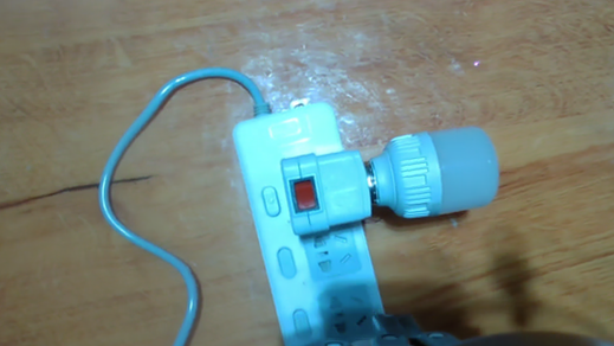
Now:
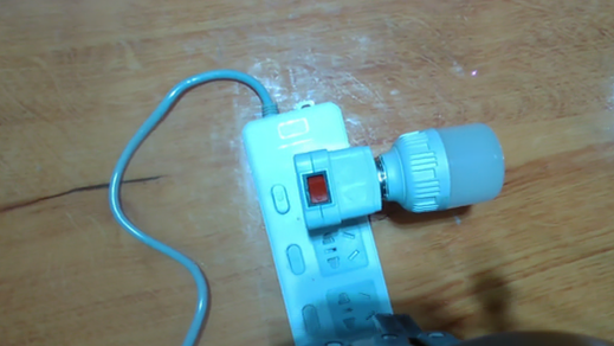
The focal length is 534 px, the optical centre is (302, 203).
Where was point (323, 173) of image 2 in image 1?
[311, 179]
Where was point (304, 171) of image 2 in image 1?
[291, 176]
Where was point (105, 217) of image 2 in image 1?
[96, 218]
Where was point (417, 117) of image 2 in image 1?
[413, 117]
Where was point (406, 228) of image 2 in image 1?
[401, 230]
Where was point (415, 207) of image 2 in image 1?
[407, 213]
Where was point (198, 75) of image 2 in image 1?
[188, 73]
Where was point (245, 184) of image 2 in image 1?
[237, 184]
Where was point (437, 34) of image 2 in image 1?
[435, 30]
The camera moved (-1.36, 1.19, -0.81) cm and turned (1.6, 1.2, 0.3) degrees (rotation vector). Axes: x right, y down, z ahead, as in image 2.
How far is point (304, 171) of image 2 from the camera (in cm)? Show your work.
Match in image 1: (291, 176)
Lens distortion: small
Without the rotation = (291, 176) rotated by (-1.6, -1.2, -0.3) degrees = (280, 191)
Disparity in x = 280 - 304 = -24 px
Pixels from centre = 280 - 302 = -22 px
Depth = (focal length * move right - pixels from centre * move ahead) / disparity = (534 * (-1.36) - (-22) * (-0.81)) / (-24) = (-726.24 - 17.82) / (-24) = -744.06 / (-24) = 31.0 cm
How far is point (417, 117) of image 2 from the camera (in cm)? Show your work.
Match in image 1: (413, 117)
Lens distortion: small
Without the rotation = (413, 117) rotated by (-1.6, -1.2, -0.3) degrees = (401, 132)
Disparity in x = 401 - 417 = -16 px
Pixels from centre = 401 - 302 = 99 px
Depth = (focal length * move right - pixels from centre * move ahead) / disparity = (534 * (-1.36) - 99 * (-0.81)) / (-16) = (-726.24 - (-80.19)) / (-16) = -646.05 / (-16) = 40.4 cm
